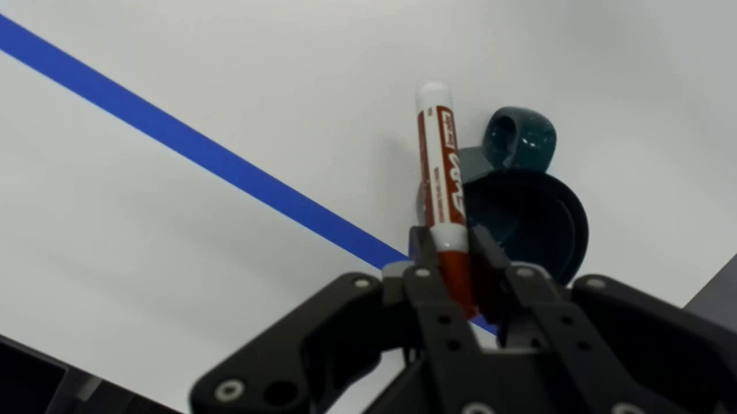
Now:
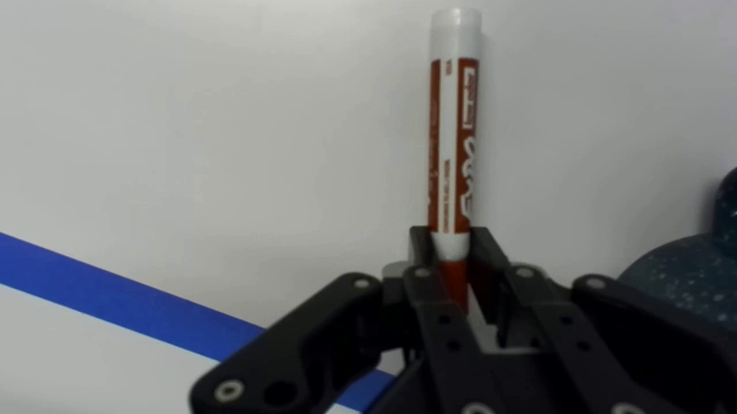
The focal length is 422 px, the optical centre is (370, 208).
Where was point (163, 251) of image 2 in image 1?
[190, 102]
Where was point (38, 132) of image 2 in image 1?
[128, 17]
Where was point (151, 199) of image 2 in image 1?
[188, 70]
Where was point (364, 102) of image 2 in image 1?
[317, 40]
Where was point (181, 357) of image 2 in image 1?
[190, 166]
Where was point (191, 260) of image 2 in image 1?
[205, 110]
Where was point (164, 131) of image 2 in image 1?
[203, 33]
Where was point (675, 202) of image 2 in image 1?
[469, 129]
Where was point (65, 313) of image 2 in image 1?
[126, 127]
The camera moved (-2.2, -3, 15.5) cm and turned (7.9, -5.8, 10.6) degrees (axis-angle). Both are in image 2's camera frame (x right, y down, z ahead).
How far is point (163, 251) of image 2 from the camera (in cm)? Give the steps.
Same point in image 1: (190, 102)
Lens distortion: small
With the camera's turn undone = (190, 102) rotated by (-7.9, 5.8, -10.6) degrees = (231, 194)
Parallax in x = 231 - 163 = 68 px
Pixels from centre = 231 - 370 = -139 px
Depth = (focal length · move right - pixels from centre · move ahead) / parallax = (422 · (-2.2) - (-139) · 15.5) / 68 = (-928.4 - (-2154.5)) / 68 = 1226.1 / 68 = 18.0 cm
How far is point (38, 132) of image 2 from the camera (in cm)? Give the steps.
Same point in image 1: (128, 17)
Lens distortion: small
With the camera's turn undone = (128, 17) rotated by (-7.9, 5.8, -10.6) degrees = (168, 130)
Parallax in x = 168 - 38 = 130 px
Pixels from centre = 168 - 370 = -202 px
Depth = (focal length · move right - pixels from centre · move ahead) / parallax = (422 · (-2.2) - (-202) · 15.5) / 130 = (-928.4 - (-3131)) / 130 = 2202.6 / 130 = 16.9 cm
